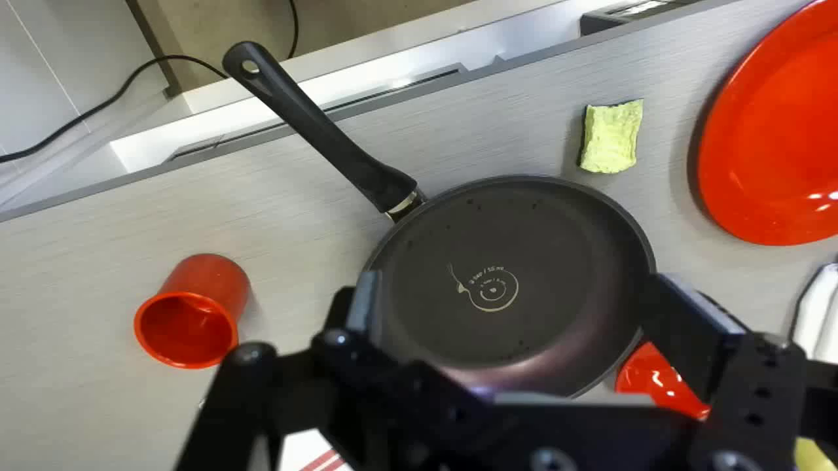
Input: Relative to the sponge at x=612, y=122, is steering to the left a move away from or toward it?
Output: away from
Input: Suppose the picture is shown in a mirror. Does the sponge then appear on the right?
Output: no
